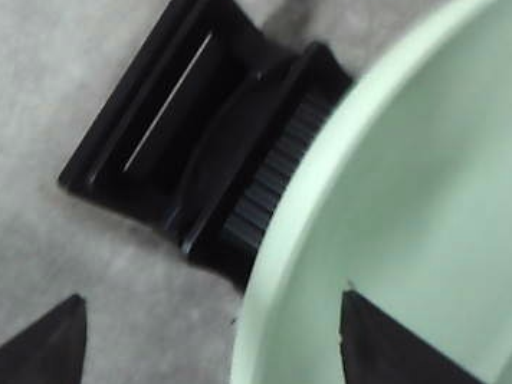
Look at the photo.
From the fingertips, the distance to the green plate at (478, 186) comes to 11 centimetres.
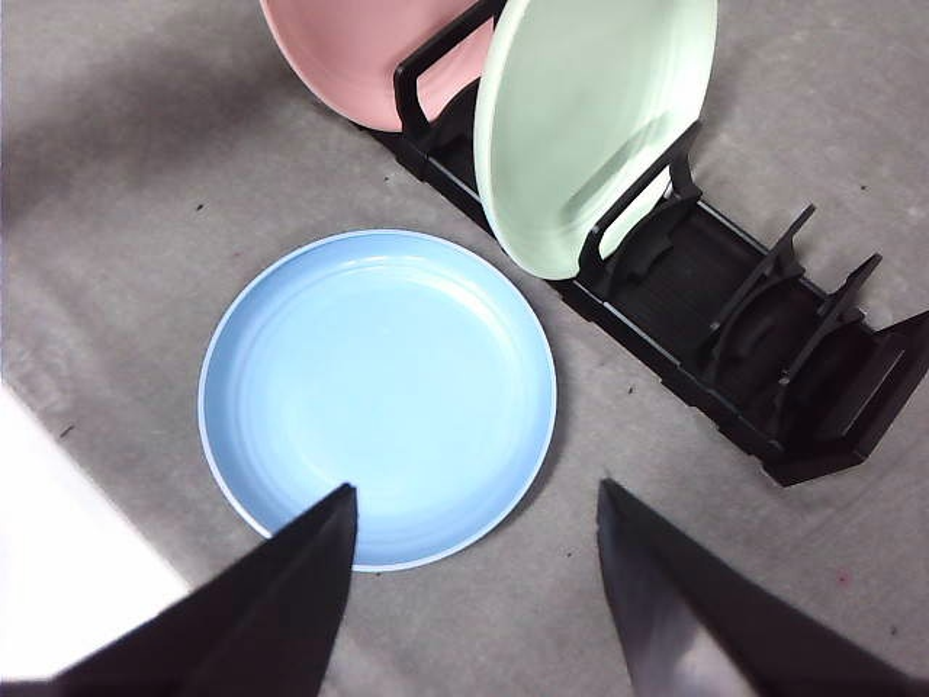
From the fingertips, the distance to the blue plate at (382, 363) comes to 28 centimetres.
